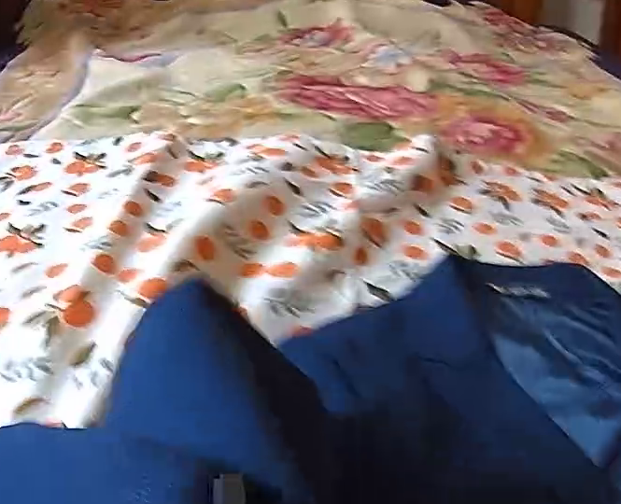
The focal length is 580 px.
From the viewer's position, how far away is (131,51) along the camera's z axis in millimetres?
918

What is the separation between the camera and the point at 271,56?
0.927m

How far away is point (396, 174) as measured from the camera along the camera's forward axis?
0.521 meters

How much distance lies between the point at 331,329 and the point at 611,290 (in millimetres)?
221

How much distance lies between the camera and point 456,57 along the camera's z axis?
1040mm

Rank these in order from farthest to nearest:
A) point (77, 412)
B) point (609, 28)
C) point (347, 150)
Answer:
1. point (609, 28)
2. point (347, 150)
3. point (77, 412)

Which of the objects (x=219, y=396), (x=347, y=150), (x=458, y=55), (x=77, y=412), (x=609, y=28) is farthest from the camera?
(x=609, y=28)

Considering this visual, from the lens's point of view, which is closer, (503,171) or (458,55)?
(503,171)

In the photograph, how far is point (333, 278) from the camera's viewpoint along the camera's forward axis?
1.335 ft

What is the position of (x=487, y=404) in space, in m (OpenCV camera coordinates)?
(0.105, 0.084, 0.315)

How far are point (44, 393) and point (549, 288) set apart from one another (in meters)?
0.354

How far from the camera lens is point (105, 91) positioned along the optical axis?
73.8cm

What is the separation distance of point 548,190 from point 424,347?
1.106ft

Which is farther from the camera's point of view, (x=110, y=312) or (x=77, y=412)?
(x=110, y=312)

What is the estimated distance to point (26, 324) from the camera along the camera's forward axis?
0.341m

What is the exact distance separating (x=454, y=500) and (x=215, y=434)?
15.8cm

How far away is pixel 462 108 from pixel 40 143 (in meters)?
0.550

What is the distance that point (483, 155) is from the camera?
0.654 meters

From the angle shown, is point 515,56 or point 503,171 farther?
point 515,56

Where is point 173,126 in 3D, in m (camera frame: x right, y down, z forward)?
(-0.151, -0.146, 0.636)

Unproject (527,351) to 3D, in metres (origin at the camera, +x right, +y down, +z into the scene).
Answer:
(0.141, 0.058, 0.349)

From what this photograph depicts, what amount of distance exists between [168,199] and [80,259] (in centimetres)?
11.5

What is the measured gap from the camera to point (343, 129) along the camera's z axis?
65.9 centimetres
